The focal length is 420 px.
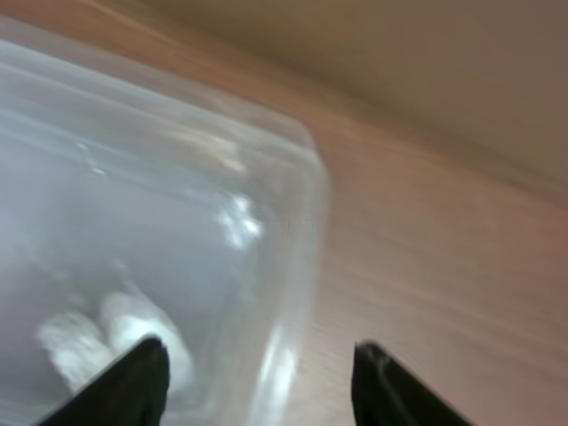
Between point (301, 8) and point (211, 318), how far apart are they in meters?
0.249

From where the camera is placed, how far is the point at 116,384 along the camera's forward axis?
0.068 m

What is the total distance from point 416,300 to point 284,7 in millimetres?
258

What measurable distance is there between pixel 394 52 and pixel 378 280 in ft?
0.609

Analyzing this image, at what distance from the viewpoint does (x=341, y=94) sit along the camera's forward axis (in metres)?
0.392

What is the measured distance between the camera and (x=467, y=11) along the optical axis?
0.978 ft

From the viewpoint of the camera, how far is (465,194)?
0.391m

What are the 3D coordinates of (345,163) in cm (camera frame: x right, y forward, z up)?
(5.3, 36.9, 4.3)

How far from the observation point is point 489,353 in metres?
0.346

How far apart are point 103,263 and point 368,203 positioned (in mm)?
214

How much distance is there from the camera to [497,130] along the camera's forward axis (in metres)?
0.393

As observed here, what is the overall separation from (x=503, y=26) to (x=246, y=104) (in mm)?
199

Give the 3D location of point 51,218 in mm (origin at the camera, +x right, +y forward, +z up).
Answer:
(-164, 289, -4)

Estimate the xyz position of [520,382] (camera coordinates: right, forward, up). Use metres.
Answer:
(0.188, 0.346, -0.135)

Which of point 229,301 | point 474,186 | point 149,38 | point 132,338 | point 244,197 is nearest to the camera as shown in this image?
point 132,338

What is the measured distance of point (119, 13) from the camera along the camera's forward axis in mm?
357

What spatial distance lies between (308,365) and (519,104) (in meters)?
0.272

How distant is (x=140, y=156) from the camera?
314 millimetres

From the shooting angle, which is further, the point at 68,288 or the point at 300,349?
the point at 300,349

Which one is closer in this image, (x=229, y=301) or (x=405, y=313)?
(x=229, y=301)

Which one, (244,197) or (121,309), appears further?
(244,197)

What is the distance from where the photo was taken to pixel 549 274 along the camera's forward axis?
0.387 meters

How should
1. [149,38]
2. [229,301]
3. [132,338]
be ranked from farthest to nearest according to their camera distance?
[149,38] > [229,301] > [132,338]
